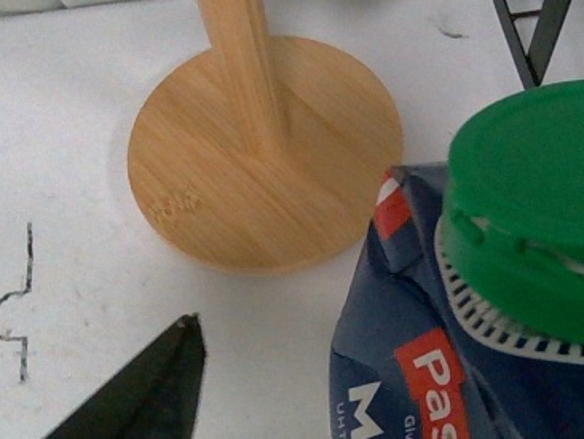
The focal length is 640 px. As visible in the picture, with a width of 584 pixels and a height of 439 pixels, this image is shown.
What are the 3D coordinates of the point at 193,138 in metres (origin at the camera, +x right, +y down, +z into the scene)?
(-0.045, -0.038, 0.297)

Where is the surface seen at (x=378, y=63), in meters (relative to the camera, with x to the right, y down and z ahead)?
(0.045, -0.080, 0.322)

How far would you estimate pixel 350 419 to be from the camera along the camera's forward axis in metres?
0.134

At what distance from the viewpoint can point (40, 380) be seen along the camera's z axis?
0.881 ft

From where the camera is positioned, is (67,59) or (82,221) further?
(67,59)

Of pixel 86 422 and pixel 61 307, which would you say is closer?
pixel 86 422

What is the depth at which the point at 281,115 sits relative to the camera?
10.53 inches

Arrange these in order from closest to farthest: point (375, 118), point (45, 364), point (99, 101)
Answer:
1. point (45, 364)
2. point (375, 118)
3. point (99, 101)

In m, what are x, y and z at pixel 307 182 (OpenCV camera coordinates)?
(0.007, -0.016, 0.282)

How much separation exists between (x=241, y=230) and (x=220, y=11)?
10.1cm

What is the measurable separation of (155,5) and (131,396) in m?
0.309

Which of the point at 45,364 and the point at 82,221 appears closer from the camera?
the point at 45,364

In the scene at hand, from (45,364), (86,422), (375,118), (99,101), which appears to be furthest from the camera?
(99,101)

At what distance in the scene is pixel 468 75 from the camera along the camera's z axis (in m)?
0.315

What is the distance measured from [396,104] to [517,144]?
25.6cm

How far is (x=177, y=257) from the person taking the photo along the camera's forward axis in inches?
11.27

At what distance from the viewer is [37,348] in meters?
0.274

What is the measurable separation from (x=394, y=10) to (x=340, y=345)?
24.6cm

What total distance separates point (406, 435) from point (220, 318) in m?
0.163

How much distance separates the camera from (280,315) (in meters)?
0.270

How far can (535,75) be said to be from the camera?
0.295 m

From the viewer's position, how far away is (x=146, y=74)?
0.332 metres
